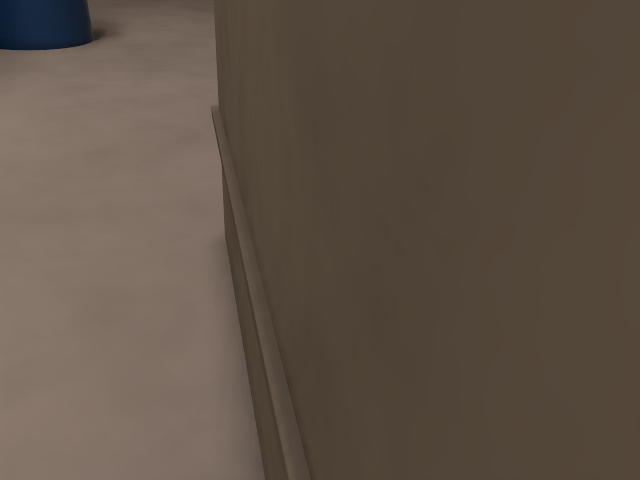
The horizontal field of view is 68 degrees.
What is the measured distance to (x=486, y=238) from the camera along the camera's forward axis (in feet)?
0.23

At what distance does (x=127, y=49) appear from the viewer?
1.90m

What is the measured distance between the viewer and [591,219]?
51 millimetres

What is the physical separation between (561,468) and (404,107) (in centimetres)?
6.6

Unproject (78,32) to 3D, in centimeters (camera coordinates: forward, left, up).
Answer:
(187.8, 95.3, 81.9)

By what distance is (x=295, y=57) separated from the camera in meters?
0.18

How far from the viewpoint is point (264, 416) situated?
40.0 cm

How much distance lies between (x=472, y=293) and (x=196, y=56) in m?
2.01

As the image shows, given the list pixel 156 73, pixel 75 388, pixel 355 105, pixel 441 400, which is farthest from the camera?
pixel 156 73

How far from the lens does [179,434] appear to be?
0.47 meters

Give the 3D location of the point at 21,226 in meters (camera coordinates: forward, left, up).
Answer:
(0.772, 0.484, 0.022)

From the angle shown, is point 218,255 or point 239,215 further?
point 218,255

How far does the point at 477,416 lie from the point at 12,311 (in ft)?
2.22

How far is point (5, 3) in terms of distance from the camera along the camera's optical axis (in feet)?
5.53

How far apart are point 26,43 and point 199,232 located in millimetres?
1501

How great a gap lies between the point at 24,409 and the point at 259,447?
245 mm

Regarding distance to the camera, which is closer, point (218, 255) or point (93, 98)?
point (218, 255)

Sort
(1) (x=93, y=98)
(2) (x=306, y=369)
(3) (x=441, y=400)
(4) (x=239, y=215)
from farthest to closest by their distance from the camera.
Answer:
(1) (x=93, y=98) > (4) (x=239, y=215) > (2) (x=306, y=369) > (3) (x=441, y=400)

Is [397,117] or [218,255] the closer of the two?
[397,117]

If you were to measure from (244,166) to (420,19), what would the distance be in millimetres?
323

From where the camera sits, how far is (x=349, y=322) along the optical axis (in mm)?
141

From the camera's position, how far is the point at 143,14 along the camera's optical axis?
2.66 meters

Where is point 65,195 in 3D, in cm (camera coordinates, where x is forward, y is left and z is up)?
(86.8, 46.4, 8.1)
